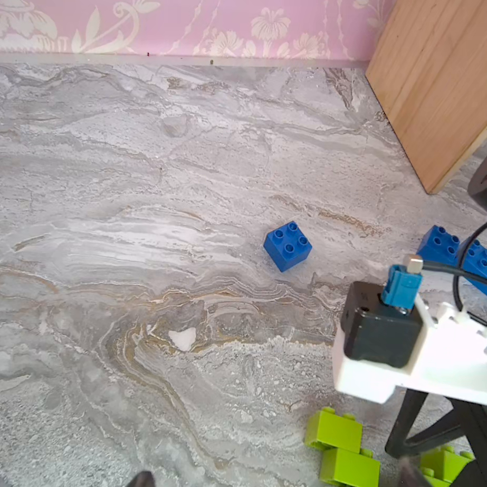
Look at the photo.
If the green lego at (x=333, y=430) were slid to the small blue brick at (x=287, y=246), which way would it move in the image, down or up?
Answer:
up
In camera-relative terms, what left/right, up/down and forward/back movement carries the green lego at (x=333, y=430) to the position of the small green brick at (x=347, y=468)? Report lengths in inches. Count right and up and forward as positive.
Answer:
[0.3, -0.8, -0.3]
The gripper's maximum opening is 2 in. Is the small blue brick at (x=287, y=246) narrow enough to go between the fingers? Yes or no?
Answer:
Yes.
